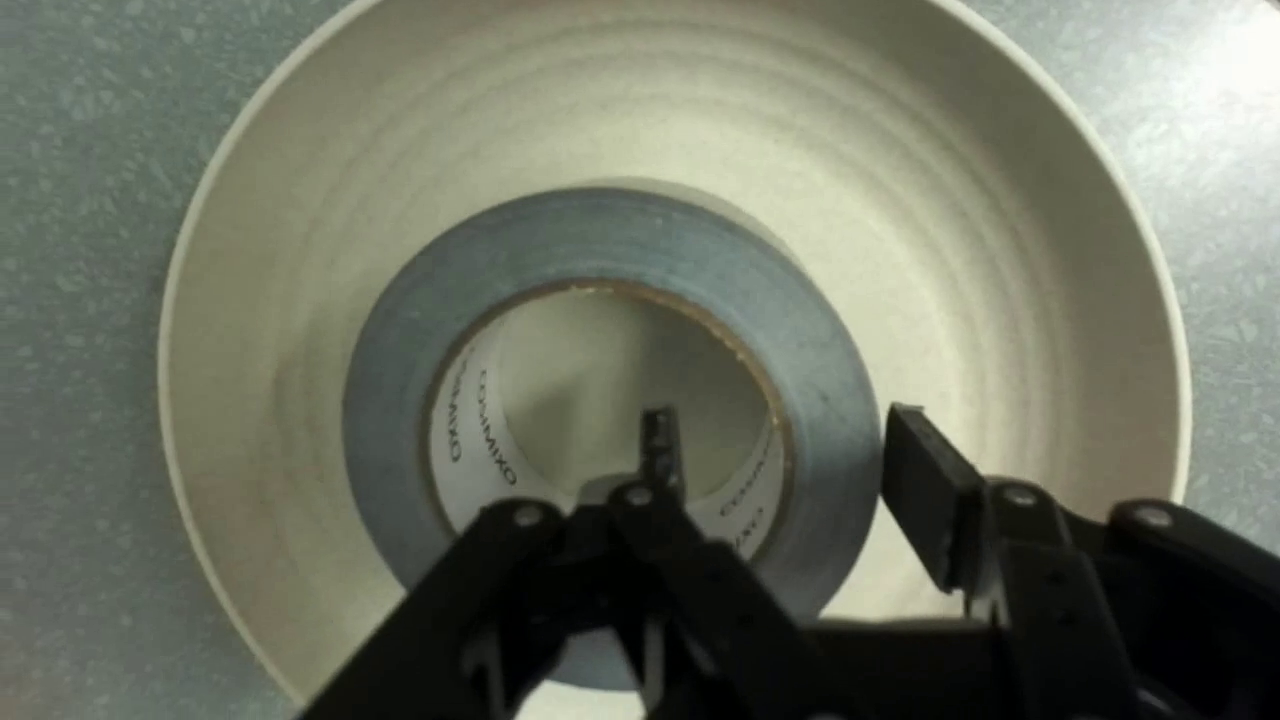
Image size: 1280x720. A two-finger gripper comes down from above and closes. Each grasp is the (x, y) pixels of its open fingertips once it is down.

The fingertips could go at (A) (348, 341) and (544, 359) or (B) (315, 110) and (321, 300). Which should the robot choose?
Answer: A

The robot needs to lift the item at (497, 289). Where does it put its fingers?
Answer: [[621, 327], [634, 134]]

